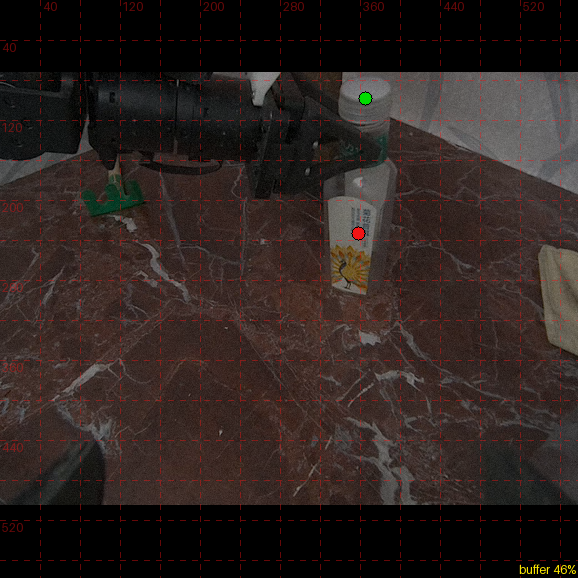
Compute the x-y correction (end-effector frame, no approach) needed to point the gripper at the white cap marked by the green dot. Right 56mm, up 42mm.
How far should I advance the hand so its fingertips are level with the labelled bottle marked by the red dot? Approximately 260mm.
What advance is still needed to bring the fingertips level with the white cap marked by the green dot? Approximately 244mm.
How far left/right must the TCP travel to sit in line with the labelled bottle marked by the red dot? Right 62mm.
